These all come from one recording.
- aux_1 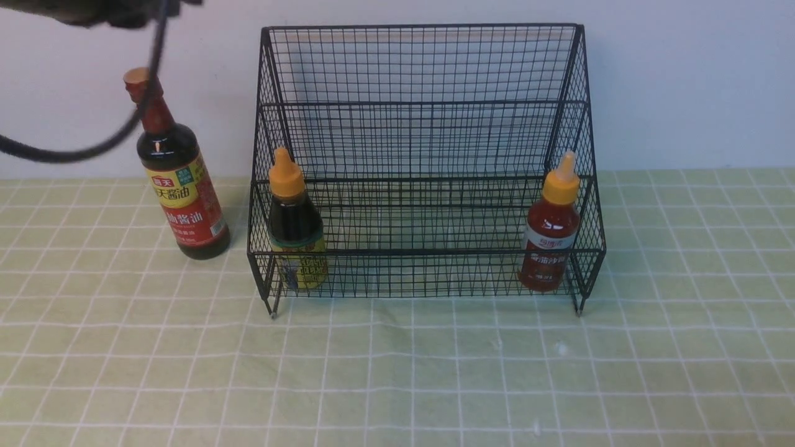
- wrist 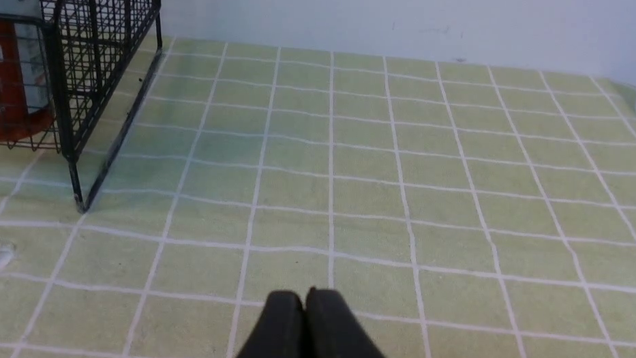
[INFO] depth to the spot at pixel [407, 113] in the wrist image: 19.7 inches
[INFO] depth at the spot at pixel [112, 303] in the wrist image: 12.5 inches
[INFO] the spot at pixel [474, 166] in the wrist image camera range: 17.7 inches
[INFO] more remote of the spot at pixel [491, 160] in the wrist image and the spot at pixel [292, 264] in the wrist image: the spot at pixel [491, 160] in the wrist image
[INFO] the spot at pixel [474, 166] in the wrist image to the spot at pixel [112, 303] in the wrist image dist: 10.5 inches
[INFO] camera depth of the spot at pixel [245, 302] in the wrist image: 12.9 inches
